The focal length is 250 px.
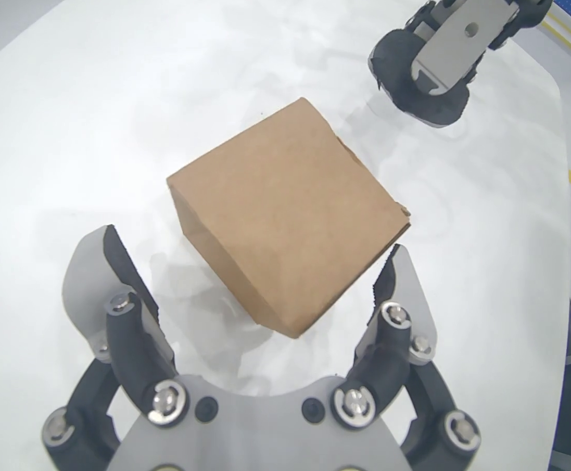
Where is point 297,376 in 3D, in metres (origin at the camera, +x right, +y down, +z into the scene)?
(0.008, 0.093, 0.165)

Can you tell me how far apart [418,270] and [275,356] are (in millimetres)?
139

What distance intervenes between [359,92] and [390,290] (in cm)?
22.6

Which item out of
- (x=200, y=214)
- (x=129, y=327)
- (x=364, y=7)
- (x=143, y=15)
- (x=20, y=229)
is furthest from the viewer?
(x=364, y=7)

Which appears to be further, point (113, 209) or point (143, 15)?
point (143, 15)

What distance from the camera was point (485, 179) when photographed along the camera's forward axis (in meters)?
0.275

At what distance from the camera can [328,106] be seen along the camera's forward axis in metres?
0.234

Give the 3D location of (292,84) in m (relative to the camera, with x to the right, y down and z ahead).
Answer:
(0.007, -0.140, 0.229)

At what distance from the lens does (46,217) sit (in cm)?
14.1

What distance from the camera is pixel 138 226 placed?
0.517 feet

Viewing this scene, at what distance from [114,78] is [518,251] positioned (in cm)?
40.8

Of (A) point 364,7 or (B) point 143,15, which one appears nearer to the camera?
(B) point 143,15

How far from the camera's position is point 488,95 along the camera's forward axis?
0.321 metres

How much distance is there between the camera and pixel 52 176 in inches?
5.83

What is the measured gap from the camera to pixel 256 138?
0.361ft

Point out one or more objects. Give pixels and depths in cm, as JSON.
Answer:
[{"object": "carton", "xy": [288, 220], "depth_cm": 10.2}]

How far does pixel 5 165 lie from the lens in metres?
0.140

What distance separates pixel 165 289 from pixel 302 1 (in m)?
0.328
